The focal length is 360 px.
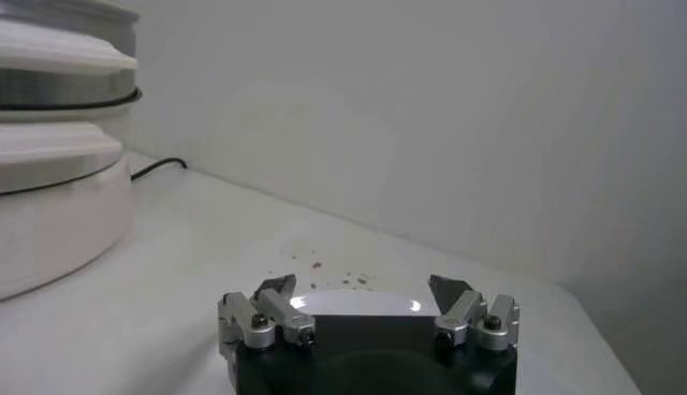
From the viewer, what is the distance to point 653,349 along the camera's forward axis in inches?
19.75

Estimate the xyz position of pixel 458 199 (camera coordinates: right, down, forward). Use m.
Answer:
(0.158, -0.004, 0.506)

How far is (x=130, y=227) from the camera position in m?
0.39

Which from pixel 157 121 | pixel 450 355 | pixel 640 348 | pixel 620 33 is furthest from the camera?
pixel 157 121

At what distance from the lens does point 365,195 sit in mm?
544

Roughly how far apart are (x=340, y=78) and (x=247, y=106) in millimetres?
156

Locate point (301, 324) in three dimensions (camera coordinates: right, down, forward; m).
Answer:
(-0.019, 0.050, 0.145)

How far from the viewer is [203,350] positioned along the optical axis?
0.26 meters

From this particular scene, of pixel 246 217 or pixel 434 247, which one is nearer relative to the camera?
pixel 246 217

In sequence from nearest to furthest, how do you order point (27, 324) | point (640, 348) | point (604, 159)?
point (27, 324) < point (604, 159) < point (640, 348)

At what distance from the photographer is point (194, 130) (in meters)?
0.59

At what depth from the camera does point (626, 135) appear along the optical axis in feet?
1.40

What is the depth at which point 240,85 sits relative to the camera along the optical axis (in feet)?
1.78

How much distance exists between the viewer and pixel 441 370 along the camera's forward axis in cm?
13.0

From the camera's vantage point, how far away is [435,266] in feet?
1.56

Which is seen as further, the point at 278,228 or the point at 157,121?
the point at 157,121

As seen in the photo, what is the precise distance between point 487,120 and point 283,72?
29.3 centimetres

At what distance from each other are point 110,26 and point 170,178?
32.0 centimetres

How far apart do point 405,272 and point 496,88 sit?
0.847 feet

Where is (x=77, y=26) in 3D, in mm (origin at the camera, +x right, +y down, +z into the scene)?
(-181, -118, 237)

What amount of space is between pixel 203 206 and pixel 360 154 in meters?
0.23

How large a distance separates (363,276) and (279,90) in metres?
0.30

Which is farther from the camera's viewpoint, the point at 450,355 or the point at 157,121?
the point at 157,121
